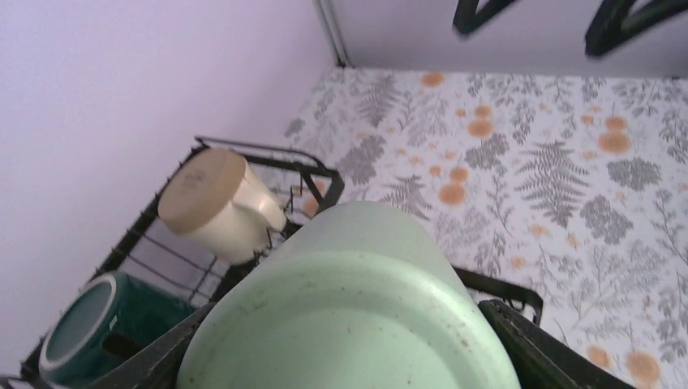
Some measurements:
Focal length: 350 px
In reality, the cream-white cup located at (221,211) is 81 mm wide.
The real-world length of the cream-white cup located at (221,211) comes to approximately 113 mm.
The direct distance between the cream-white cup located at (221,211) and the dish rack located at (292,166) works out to 89 mm.
